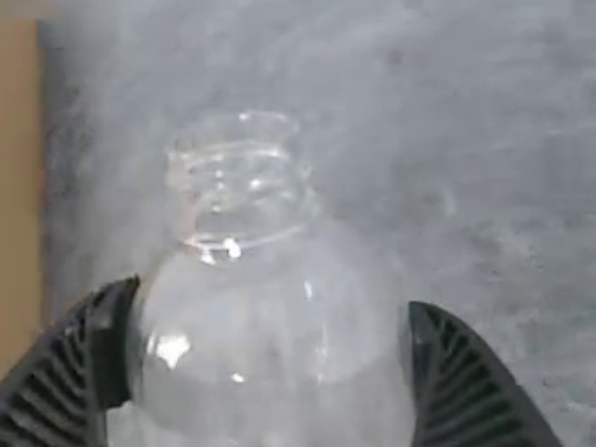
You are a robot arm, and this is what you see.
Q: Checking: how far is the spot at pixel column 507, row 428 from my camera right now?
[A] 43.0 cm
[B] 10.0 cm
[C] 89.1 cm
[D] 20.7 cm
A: B
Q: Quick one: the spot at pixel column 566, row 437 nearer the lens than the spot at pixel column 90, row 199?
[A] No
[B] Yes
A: B
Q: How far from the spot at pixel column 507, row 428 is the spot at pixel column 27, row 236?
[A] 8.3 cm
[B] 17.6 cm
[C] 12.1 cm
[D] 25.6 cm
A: B
